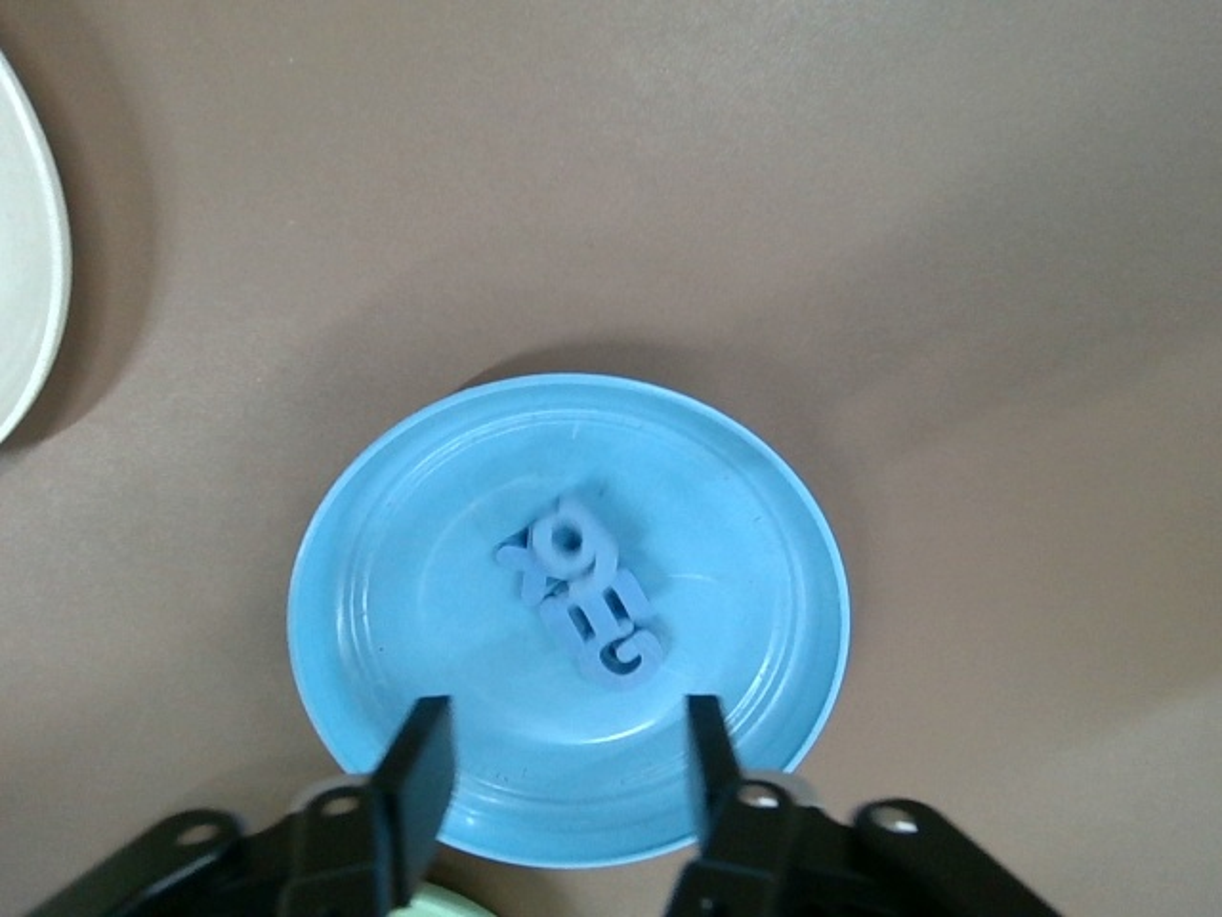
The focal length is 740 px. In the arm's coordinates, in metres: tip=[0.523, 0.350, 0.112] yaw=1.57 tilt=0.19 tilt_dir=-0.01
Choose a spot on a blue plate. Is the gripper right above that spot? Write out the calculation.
Blue plate: pixel (405, 606)
Spot straight below the gripper: (582, 536)
Error right in the image ≈ -0.065 m
Error up in the image ≈ -0.025 m
Image right, in the arm's axes = (cos(yaw), sin(yaw)) = (cos(1.57), sin(1.57)) = (0.001, 1.000)
Image up, in the arm's axes = (-sin(yaw), cos(yaw)) = (-1.000, 0.001)
Move = error right × image right + error up × image up = -0.065 × (0.001, 1.000) + (-0.025) × (-1.000, 0.001) = (0.025, -0.065) m
Target = tip + move = (0.523, 0.350) + (0.025, -0.065) = (0.548, 0.285) m
Distance to move = √(0.025² + (-0.065)²) = 0.070 m
Lined up (within 0.02 m)? 0.070 ≥ 0.02, so no
